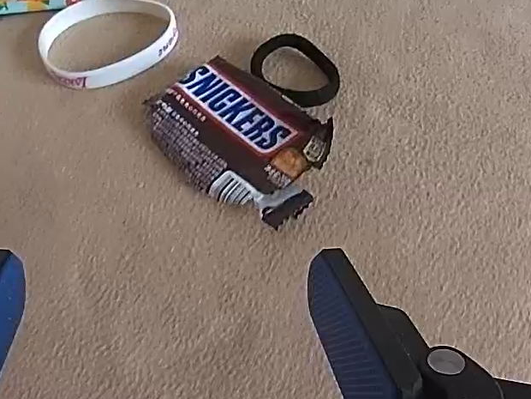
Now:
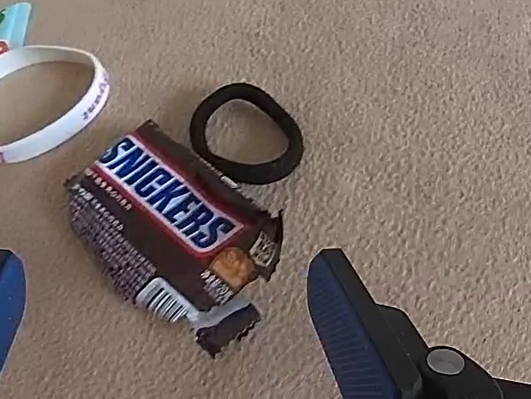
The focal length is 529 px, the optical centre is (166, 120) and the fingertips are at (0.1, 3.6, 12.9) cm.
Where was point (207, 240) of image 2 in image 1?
[268, 143]
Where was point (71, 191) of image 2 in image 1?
[153, 106]
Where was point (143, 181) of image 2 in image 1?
[216, 99]
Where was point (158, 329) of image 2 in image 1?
[227, 212]
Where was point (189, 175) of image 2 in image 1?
[255, 94]
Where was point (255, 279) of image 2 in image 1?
[309, 169]
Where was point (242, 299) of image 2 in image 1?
[298, 185]
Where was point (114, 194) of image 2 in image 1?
[191, 108]
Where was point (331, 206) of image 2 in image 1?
[361, 125]
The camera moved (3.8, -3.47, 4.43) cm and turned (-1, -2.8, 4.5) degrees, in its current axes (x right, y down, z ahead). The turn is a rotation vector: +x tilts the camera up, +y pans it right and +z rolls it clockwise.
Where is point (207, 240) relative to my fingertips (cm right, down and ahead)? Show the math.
Match in image 1: (268, 143)
Lens distortion: small
With the camera's turn undone = (268, 143) rotated by (1, 2.8, -4.5) degrees = (296, 125)
Disparity in y = 125 − 240 = -115 px
Pixels from centre = 125 − 120 = 5 px
Depth = (focal length × move down − pixels from centre × move ahead) ÷ disparity = (529 × (-3.47) − 5 × 4.43) ÷ (-115) = (-1835.63 − 22.15) ÷ (-115) = -1857.78 ÷ (-115) = 16.2 cm
Right of the camera = (x − centre x) × depth ÷ focal length = (207 − 166) × 16.2 ÷ 529 = 1.3 cm
Down from the camera = (y − centre y) × depth ÷ focal length = (240 − 120) × 16.2 ÷ 529 = 3.7 cm
From the fingertips = (right, down, depth) − fingertips = (1.3, 3.7, 16.2) − (0.1, 3.6, 12.9) = (1.2, 0.1, 3.3) cm
Between the fingers? no
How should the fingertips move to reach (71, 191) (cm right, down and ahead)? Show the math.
Match in image 1: (153, 106)
Lens distortion: small
With the camera's turn undone = (153, 106) rotated by (1, 2.8, -4.5) degrees = (177, 97)
Disparity in x = 177 − 71 = 106 px
Pixels from centre = 177 − 166 = 11 px
Depth = (focal length × move right − pixels from centre × move ahead) ÷ disparity = (529 × 3.8 − 11 × 4.43) ÷ 106 = (2010.2 − 48.73) ÷ 106 = 1961.47 ÷ 106 = 18.5 cm
Right of the camera = (x − centre x) × depth ÷ focal length = (71 − 166) × 18.5 ÷ 529 = -3.3 cm
Down from the camera = (y − centre y) × depth ÷ focal length = (191 − 120) × 18.5 ÷ 529 = 2.5 cm
From the fingertips = (right, down, depth) − fingertips = (-3.3, 2.5, 18.5) − (0.1, 3.6, 12.9) = (-3.4, -1.1, 5.6) cm
Between the fingers? no
